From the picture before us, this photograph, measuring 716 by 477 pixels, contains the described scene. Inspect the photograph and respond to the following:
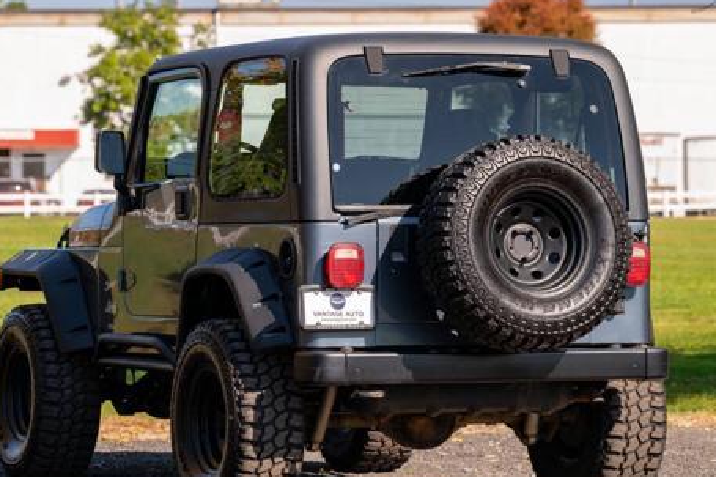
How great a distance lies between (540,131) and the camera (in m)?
9.25

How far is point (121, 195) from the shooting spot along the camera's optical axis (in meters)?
10.4

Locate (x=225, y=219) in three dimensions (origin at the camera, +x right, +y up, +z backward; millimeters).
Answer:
(-594, 85, -9287)

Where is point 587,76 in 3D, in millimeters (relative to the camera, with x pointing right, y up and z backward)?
(1033, 729, -9341)

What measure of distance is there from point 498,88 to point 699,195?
59643 mm

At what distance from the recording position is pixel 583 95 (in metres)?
9.33

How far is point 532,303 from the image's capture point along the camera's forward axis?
845cm

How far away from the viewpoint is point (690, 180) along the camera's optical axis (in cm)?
7805

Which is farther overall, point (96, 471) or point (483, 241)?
point (96, 471)

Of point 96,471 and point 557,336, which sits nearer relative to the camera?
point 557,336

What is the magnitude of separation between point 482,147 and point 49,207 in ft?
191

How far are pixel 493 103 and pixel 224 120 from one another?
1.24 metres

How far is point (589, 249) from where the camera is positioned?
8585 millimetres

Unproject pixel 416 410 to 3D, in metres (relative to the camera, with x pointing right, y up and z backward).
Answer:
(0.25, -0.73, -8.81)

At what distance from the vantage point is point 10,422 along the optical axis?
11230 millimetres

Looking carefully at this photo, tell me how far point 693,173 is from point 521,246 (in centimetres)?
7044

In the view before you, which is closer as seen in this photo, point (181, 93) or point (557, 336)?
point (557, 336)

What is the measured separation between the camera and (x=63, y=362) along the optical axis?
10670 millimetres

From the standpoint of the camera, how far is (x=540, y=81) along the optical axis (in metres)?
9.28

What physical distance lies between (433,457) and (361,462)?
839mm

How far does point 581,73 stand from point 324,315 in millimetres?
1746
